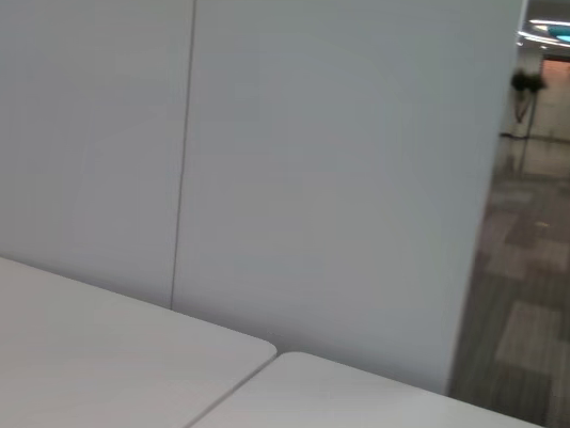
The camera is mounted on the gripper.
Depth estimate for point column 190, row 123, please.
[A] 85.8 cm
[B] 45.5 cm
[A]
How far is point column 316, row 389 located from the white partition wall at column 279, row 160?
[A] 40.0 cm
[B] 28.2 cm
[C] 19.9 cm
[B]
In terms of distance to the camera, which is greater: point column 316, row 389 or point column 523, row 119?
[A] point column 523, row 119
[B] point column 316, row 389
[A]
How far would I have to move to get from point column 268, row 178 to point column 456, row 278 in a straight line?
[A] 26.1 cm
[B] 47.1 cm
[A]
camera to the white partition wall at column 279, row 160 distance pls
[A] 81.8 cm
[B] 141.9 cm
[C] 427.3 cm
[D] 246.2 cm
[A]
Work out how far point column 407, row 276 is from the camera's viewpoint.
[A] 123.9 cm
[B] 77.8 cm
[B]
